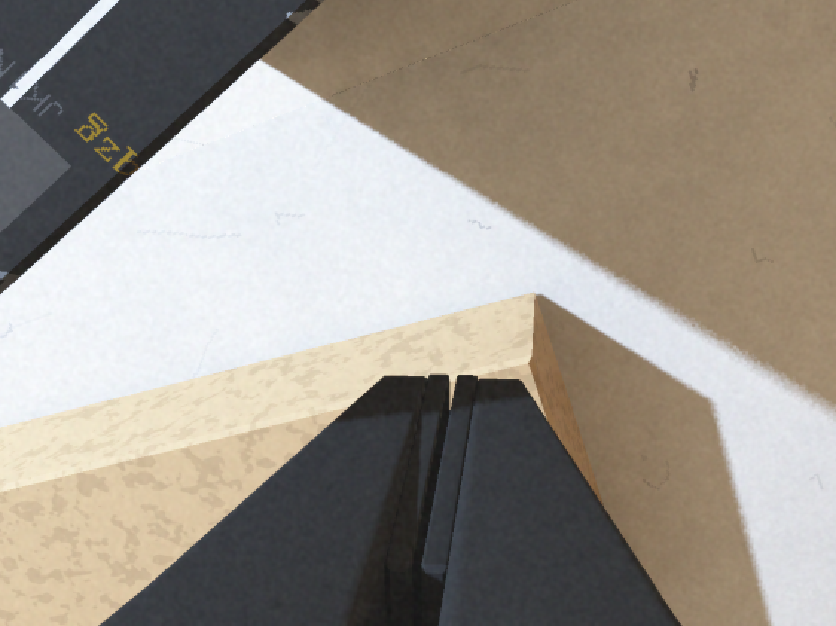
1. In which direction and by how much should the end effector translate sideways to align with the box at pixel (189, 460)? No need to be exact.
That's 2 inches to the left.
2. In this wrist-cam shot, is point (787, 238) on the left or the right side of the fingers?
For point (787, 238), it's right.
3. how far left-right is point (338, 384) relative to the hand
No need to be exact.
Something like 1 inch to the left.
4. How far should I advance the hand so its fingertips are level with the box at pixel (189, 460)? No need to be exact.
Around 2 inches to go.
